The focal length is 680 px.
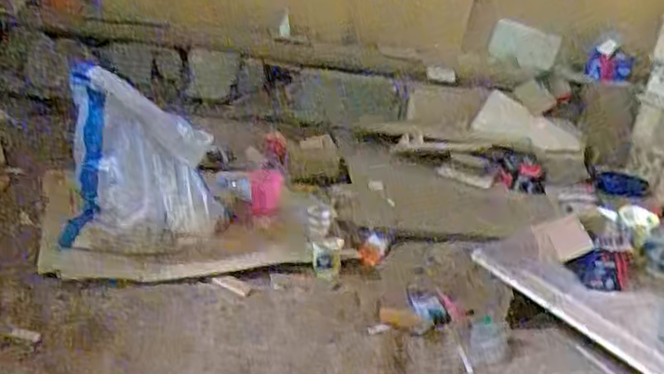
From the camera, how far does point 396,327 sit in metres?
1.331

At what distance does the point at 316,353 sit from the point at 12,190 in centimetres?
73.4

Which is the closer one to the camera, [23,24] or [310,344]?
[310,344]

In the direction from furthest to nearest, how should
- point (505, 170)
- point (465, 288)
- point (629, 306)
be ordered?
point (505, 170) → point (465, 288) → point (629, 306)

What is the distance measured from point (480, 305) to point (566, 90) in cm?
100.6

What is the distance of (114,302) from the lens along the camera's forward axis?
121.1cm

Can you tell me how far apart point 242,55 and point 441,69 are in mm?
622

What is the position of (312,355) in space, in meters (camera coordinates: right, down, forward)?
(-0.034, 0.302, 1.211)

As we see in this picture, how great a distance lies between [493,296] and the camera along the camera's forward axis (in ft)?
4.717

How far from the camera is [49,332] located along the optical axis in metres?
1.177

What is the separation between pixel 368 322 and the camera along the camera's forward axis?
1.310m

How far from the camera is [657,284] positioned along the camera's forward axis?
118.4cm

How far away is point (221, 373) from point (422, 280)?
540mm

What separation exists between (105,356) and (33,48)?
28.62 inches

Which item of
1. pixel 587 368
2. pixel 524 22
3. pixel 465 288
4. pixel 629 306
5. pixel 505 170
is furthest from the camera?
pixel 524 22

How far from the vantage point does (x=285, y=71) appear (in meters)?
2.258

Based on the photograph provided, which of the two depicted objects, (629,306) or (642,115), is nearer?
(629,306)

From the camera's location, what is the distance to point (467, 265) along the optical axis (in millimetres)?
1526

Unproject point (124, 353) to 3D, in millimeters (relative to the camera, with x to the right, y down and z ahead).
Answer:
(-353, 282, 1150)

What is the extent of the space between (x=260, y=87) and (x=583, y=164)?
1048 mm

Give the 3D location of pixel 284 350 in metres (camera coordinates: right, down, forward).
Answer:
(-0.085, 0.291, 1.207)

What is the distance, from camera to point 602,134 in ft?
6.925

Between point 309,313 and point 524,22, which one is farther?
point 524,22
